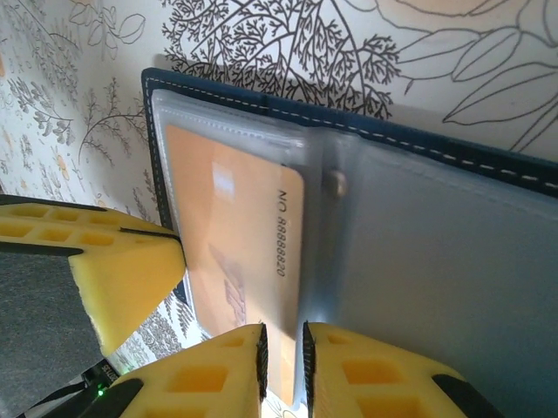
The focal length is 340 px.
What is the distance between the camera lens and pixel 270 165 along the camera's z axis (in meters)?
0.078

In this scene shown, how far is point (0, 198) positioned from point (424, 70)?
14.8cm

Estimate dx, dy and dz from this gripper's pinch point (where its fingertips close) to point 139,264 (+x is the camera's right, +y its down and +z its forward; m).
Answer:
(-0.048, -0.017, 0.018)

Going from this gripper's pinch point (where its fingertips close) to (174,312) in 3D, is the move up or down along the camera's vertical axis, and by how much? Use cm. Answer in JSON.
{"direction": "down", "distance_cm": 2.0}

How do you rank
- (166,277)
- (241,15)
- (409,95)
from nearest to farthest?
(409,95) → (241,15) → (166,277)

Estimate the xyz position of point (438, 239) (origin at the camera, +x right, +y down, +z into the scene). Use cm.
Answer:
(3.1, 0.6, 6.7)

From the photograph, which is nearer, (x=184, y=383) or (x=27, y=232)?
(x=184, y=383)

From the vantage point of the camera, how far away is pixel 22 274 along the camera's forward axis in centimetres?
9.1

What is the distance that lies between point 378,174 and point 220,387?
0.056 m

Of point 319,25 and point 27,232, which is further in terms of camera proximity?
point 27,232

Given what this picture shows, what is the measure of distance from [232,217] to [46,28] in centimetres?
16.1

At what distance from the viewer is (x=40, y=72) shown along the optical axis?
198 millimetres

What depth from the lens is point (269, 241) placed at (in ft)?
0.287

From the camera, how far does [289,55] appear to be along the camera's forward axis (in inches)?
3.21

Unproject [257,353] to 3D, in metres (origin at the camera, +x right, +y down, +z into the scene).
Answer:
(-0.005, 0.033, 0.078)

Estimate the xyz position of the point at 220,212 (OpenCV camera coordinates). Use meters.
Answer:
(-0.018, 0.001, 0.099)

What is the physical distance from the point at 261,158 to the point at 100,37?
0.357 ft

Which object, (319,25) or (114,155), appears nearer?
(319,25)

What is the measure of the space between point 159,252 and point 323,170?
70mm

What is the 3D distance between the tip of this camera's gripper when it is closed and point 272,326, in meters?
0.009

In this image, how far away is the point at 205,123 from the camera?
0.293 feet

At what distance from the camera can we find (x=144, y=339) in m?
0.235

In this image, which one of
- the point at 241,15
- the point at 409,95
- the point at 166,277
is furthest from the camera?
the point at 166,277

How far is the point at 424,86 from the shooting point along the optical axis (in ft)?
0.210

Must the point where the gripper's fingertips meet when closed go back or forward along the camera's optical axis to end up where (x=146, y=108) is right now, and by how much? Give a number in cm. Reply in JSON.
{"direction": "forward", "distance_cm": 3.7}

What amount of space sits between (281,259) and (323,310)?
0.021 meters

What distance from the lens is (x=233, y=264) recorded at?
10.4 centimetres
